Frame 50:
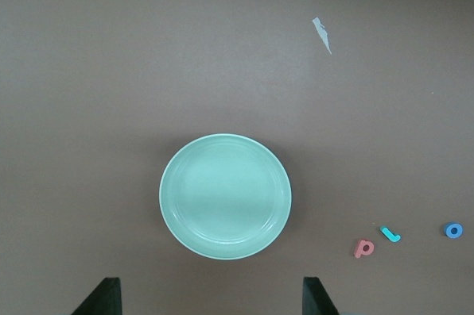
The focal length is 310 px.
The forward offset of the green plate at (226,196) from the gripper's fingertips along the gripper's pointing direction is 31.8 cm.
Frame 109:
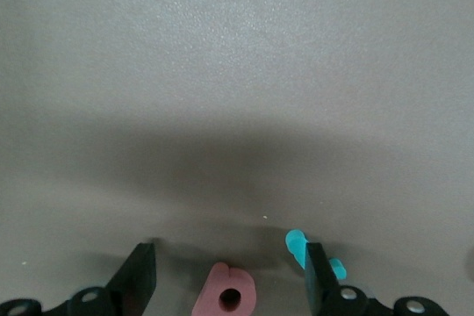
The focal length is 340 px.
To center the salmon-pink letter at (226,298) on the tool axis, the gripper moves 0.2 cm to the left and 2.0 cm down.
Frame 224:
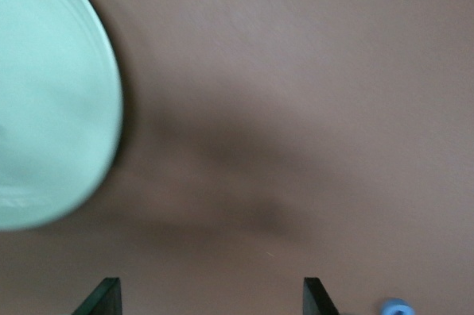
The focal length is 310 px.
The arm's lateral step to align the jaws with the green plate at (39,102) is 12.5 cm to the left.
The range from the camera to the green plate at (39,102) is 21.5 cm.
